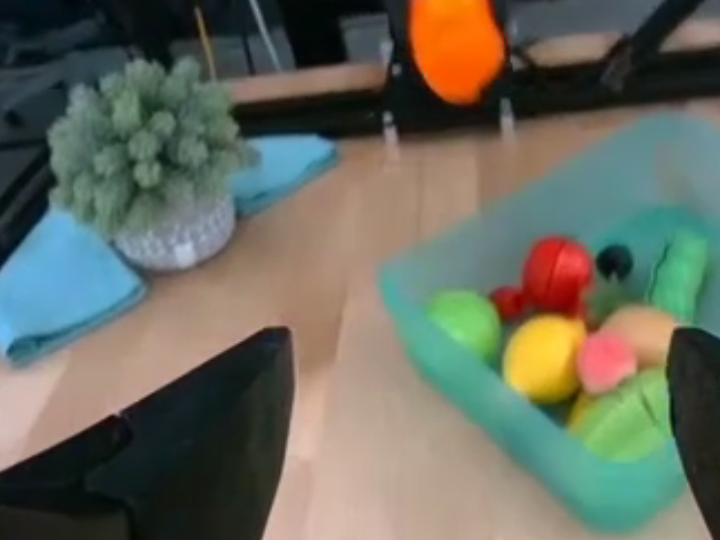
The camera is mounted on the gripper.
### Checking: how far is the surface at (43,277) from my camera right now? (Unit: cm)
around 56.3 cm

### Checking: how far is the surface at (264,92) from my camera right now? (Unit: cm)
around 77.2 cm

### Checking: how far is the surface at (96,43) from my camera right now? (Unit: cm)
around 313.5 cm

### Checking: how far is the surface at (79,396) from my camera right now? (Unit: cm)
around 47.6 cm

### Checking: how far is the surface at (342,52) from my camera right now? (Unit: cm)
around 97.8 cm

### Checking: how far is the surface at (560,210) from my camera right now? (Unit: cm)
around 46.2 cm

